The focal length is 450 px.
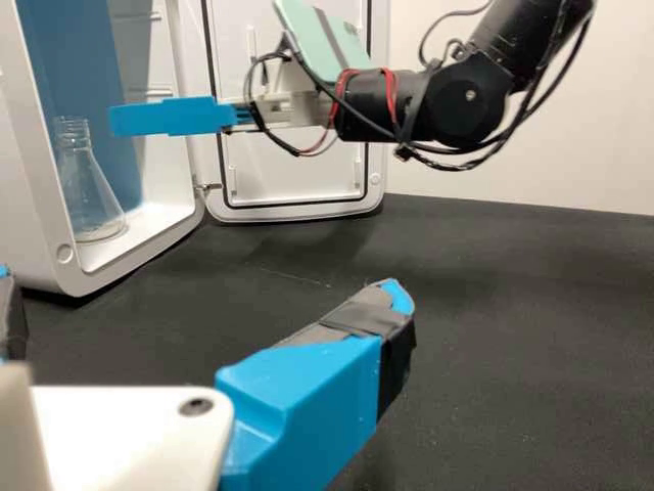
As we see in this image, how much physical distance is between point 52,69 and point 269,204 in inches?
12.23

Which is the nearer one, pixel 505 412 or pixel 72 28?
pixel 505 412

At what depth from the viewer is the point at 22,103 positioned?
1.239ft

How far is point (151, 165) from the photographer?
63.2 cm

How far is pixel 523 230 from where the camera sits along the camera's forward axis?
627 millimetres

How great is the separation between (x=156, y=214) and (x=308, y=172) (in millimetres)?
216

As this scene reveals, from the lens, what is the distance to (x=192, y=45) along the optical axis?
572 mm

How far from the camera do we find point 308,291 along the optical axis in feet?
1.565

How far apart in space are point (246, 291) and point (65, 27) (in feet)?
1.299

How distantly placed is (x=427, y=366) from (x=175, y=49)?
1.564 ft

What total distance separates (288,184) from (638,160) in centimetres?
49.8

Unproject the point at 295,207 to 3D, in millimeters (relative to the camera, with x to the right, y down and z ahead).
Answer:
(-42, -58, 658)

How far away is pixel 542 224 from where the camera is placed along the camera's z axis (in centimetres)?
64.6

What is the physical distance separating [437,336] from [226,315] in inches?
7.73

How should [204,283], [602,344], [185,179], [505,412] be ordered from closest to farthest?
[505,412] → [602,344] → [204,283] → [185,179]

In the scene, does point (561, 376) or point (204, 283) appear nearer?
point (561, 376)

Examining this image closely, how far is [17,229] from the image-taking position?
41.7 centimetres

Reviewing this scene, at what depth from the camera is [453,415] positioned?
0.315 meters

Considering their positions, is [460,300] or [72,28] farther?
[72,28]

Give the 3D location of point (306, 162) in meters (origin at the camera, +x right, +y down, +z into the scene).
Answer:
(-0.026, -0.121, 0.648)

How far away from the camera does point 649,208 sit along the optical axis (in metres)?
0.678

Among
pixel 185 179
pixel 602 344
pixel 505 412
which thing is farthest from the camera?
pixel 185 179

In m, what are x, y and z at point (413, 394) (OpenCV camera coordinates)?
(0.065, 0.107, 0.335)
